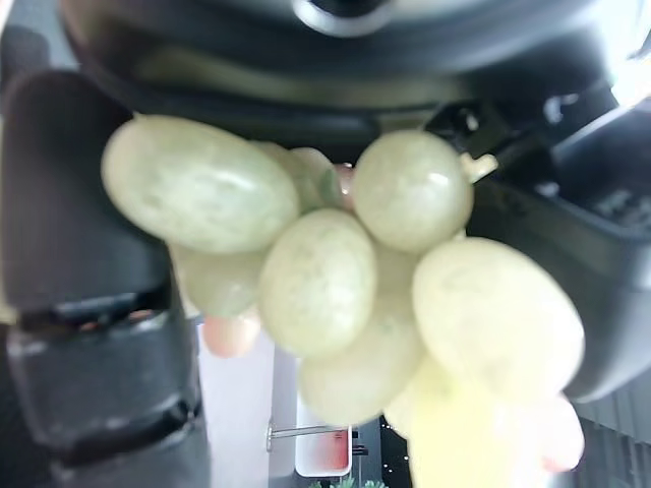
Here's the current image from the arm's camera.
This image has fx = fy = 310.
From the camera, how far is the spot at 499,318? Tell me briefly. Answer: Roughly 2.1 inches from the viewpoint.
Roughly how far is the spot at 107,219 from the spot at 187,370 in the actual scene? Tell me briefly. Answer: roughly 1.5 inches
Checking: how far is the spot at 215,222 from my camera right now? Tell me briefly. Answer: That's 2.4 inches.
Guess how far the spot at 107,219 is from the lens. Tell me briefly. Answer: Maybe 2.4 inches.
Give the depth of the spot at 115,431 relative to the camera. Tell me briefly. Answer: The depth is 2.5 inches.
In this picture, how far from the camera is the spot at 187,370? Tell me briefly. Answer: The depth is 2.8 inches.
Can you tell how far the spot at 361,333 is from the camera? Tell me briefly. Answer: 2.6 inches or so.
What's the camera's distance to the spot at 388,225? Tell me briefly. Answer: Around 2.6 inches.
